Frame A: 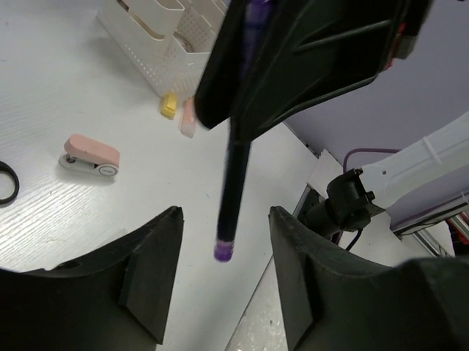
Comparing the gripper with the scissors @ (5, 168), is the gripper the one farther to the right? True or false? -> True
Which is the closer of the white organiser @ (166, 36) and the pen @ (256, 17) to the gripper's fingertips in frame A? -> pen
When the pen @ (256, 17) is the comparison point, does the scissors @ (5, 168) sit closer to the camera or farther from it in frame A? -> farther
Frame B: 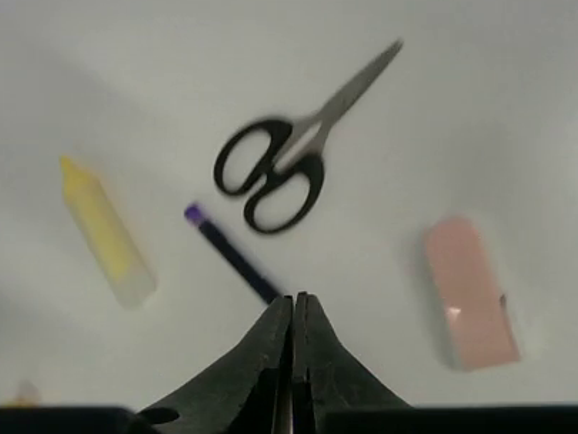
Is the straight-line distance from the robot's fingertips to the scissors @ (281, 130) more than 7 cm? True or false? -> True
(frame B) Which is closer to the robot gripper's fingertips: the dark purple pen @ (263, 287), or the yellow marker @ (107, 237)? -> dark purple pen
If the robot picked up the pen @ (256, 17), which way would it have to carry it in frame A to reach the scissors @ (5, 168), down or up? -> down
